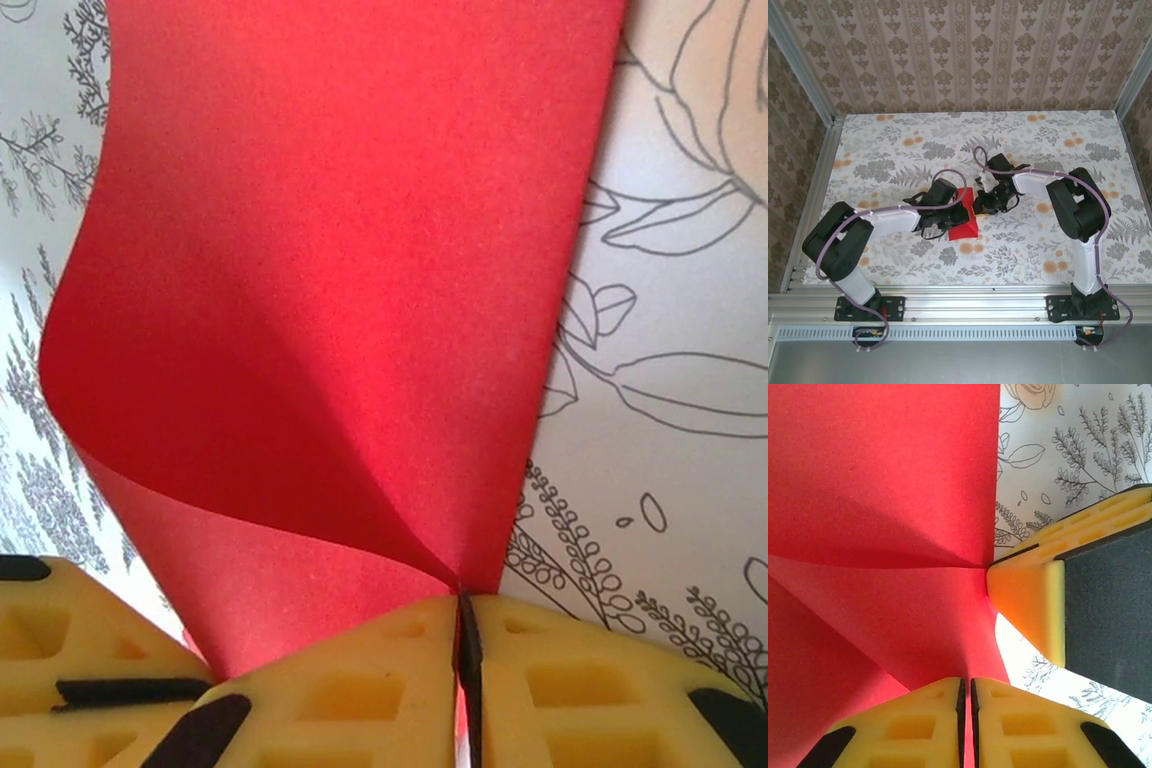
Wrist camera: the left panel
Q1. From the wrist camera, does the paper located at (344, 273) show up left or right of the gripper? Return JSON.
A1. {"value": "left"}

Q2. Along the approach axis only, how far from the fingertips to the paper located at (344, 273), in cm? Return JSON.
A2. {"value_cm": 1.4}

